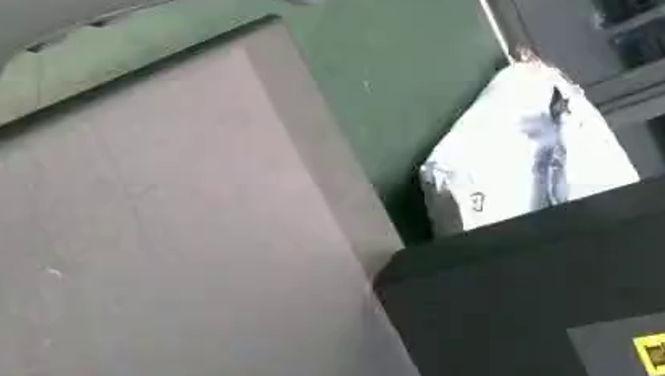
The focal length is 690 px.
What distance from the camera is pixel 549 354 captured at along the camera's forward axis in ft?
0.936

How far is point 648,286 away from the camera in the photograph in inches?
9.85

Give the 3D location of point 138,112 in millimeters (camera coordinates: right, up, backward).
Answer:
(-65, 26, -242)

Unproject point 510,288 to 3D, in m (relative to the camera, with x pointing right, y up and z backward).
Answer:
(0.074, -0.041, -0.281)

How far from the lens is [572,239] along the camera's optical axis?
258 mm

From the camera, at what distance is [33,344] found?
7.69 inches

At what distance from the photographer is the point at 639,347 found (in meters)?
0.263

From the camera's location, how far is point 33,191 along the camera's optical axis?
206mm

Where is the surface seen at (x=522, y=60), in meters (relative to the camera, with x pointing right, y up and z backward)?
(0.161, 0.108, -0.566)

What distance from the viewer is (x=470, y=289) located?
0.958ft

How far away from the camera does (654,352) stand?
26.0cm

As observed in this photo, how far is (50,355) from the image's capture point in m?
0.198
